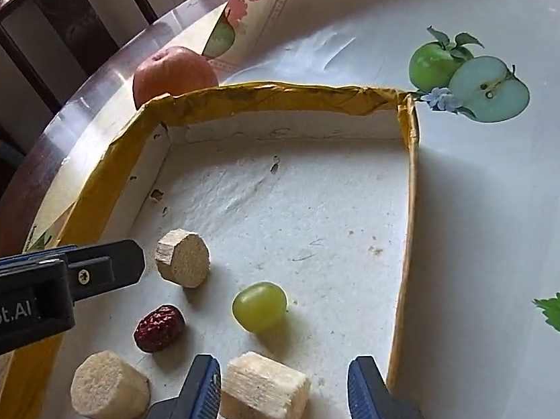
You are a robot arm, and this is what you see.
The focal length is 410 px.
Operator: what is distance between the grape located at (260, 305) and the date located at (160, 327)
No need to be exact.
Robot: 55 mm
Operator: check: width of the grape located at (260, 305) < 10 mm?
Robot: nope
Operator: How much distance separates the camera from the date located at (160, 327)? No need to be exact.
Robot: 206 mm
